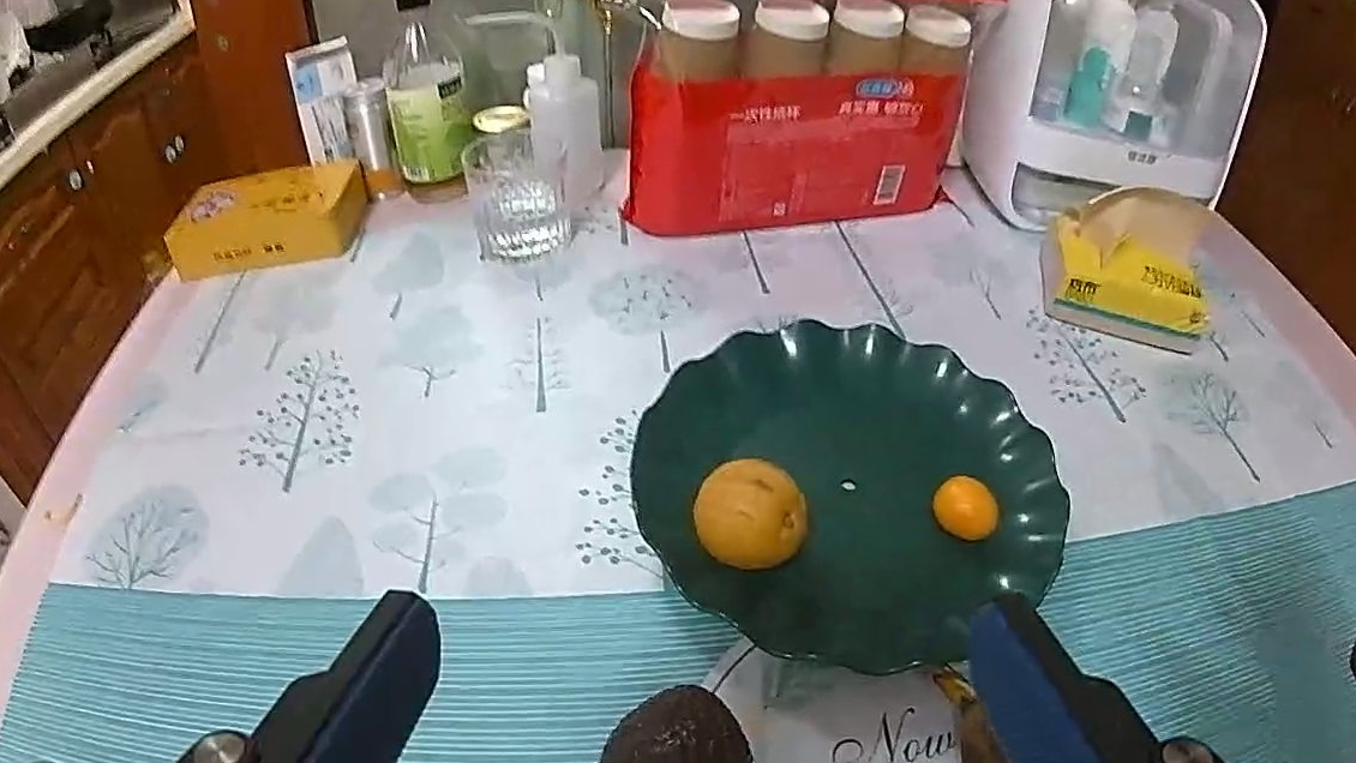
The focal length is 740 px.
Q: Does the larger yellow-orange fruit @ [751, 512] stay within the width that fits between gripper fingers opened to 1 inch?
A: no
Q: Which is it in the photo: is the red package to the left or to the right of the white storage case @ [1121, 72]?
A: left
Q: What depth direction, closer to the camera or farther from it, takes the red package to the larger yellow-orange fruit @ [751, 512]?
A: closer
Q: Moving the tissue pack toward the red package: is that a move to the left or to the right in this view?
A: left
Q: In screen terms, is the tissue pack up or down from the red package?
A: down
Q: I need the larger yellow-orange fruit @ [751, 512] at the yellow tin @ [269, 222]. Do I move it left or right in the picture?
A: left
